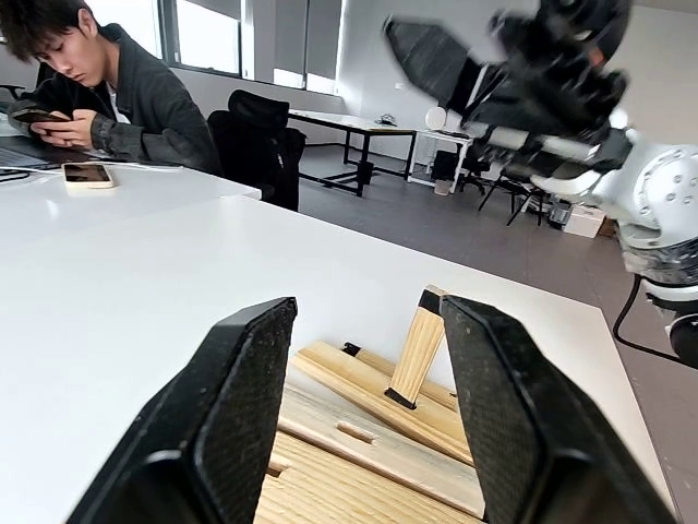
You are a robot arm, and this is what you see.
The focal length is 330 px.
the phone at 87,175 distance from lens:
0.736 metres.
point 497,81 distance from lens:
0.187 metres.
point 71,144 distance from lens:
0.884 metres.
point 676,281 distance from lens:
0.249 metres.
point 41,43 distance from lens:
0.781 metres.
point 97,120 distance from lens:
0.866 metres.
